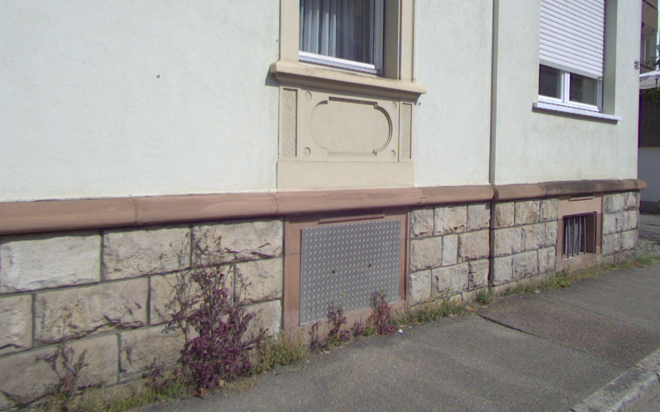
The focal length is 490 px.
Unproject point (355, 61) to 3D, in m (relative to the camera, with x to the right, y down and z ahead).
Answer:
(0.23, -1.26, 4.41)

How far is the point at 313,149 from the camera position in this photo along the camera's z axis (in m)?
3.52

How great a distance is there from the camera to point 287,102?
10.9 feet

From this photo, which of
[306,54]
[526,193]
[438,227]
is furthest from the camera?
[526,193]

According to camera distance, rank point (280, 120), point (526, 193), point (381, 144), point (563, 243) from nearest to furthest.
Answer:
point (280, 120), point (381, 144), point (526, 193), point (563, 243)

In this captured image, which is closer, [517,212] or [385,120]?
[385,120]

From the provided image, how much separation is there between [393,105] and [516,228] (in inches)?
81.0

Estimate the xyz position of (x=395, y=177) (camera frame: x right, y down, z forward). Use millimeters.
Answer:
(532, -225, 4044)

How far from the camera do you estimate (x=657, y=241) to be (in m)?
9.93

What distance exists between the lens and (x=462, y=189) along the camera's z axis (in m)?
4.48

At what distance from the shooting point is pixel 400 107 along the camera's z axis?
159 inches

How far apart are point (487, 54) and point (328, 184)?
7.70 feet

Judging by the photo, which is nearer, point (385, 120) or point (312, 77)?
point (312, 77)

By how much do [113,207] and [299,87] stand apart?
1459 mm

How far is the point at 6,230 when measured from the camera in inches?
89.8

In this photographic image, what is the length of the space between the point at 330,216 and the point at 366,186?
0.42 m

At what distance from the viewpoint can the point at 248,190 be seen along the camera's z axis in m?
3.20

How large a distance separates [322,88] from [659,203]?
1490 centimetres

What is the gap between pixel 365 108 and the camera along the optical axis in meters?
3.83

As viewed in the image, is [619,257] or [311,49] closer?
[311,49]

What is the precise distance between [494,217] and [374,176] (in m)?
1.63

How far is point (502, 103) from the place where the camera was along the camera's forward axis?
4.92 m

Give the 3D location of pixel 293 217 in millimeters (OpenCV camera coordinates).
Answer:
(-249, 72, 3364)
